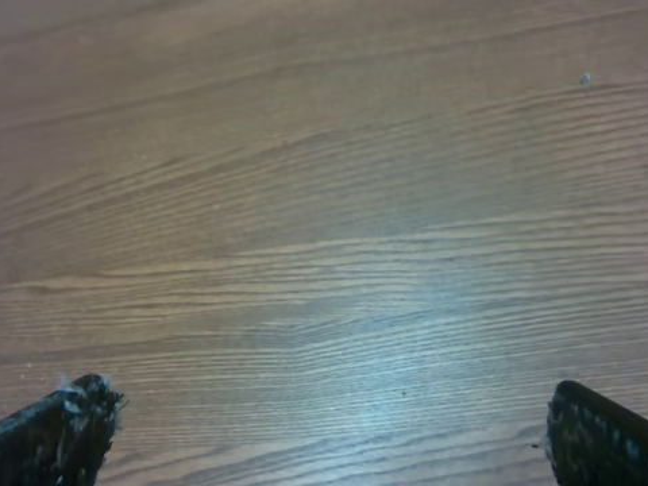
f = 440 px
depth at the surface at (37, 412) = 75 millimetres.
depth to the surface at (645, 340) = 311 millimetres.
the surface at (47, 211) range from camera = 481 millimetres.
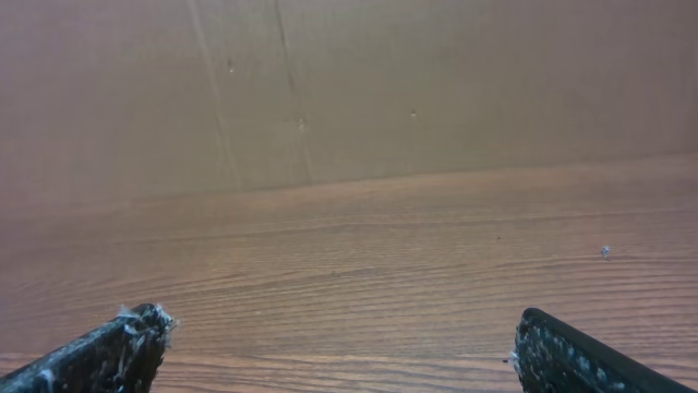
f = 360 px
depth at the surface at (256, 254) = 473 millimetres.
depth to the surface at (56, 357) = 65 millimetres.
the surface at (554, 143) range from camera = 577 millimetres.
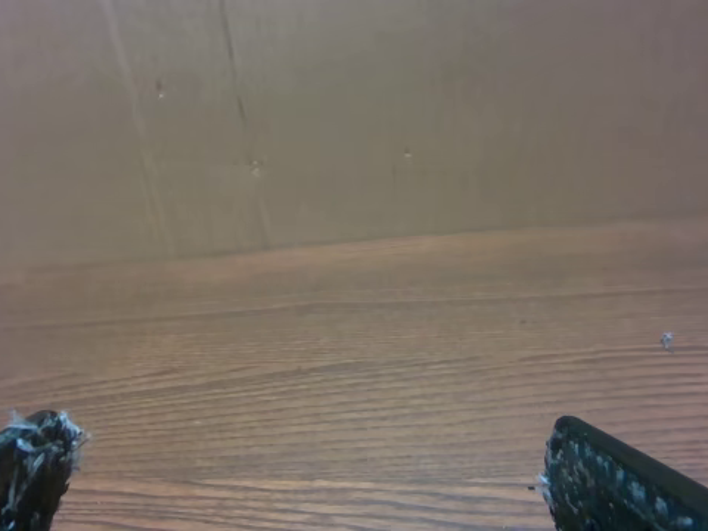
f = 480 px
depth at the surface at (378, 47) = 542 millimetres.
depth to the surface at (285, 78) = 560 millimetres.
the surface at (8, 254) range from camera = 676 millimetres.
